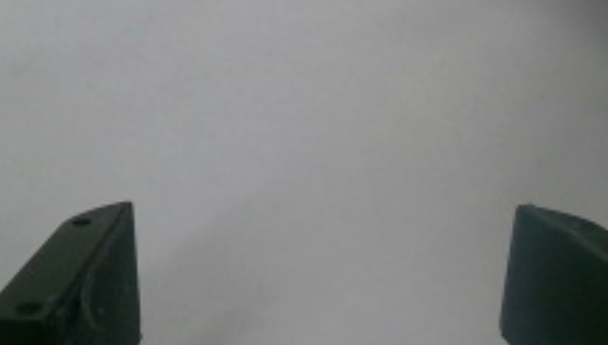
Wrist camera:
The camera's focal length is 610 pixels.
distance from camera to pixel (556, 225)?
Roughly 9.7 centimeters

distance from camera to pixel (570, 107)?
Roughly 27.0 centimeters

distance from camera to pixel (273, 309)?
Roughly 16.5 centimeters

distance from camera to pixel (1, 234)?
Roughly 14.9 centimeters

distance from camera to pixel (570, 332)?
Roughly 9.2 centimeters

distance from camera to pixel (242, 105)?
Roughly 20.3 centimeters

